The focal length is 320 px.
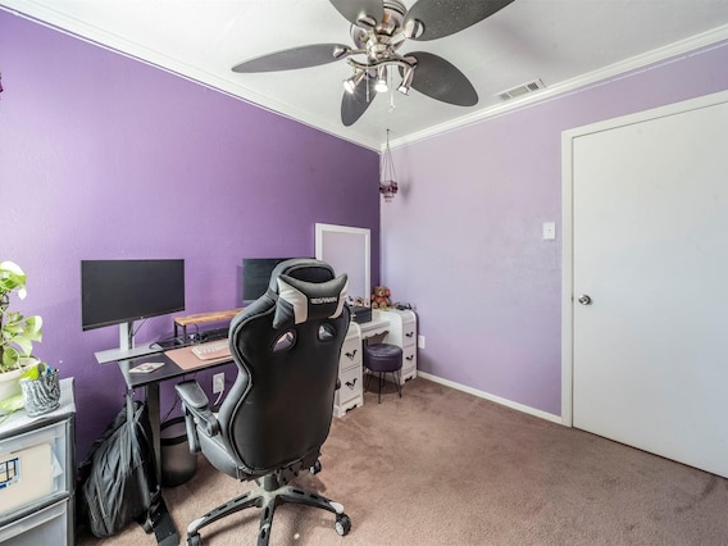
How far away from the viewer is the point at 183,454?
5.73 feet

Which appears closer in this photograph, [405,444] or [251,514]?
[251,514]

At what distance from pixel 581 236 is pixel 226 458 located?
8.51 feet

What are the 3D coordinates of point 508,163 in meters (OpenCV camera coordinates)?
(1.21, -0.92, 2.69)

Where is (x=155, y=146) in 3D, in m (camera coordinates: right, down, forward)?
(-1.33, -0.80, 1.99)

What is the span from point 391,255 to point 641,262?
2126 mm

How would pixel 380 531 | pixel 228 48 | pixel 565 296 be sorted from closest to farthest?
pixel 380 531, pixel 228 48, pixel 565 296

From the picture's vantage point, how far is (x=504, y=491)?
174 cm

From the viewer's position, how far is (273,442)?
3.99ft

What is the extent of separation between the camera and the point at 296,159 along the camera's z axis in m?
2.78

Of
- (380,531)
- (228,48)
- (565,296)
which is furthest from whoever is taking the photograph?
(565,296)

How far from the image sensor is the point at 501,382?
9.11ft

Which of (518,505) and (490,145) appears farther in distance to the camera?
(490,145)

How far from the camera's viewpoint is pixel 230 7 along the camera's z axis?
160 cm

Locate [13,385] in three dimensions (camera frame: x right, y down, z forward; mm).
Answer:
(-1408, 450, 1240)

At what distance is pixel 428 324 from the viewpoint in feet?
10.8

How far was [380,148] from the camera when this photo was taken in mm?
3592

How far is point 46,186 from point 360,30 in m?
1.78

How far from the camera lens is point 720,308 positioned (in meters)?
1.87

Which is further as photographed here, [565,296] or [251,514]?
[565,296]

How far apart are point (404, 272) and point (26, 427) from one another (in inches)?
116

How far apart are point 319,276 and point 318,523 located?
1.22 m

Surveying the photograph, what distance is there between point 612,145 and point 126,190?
3160mm
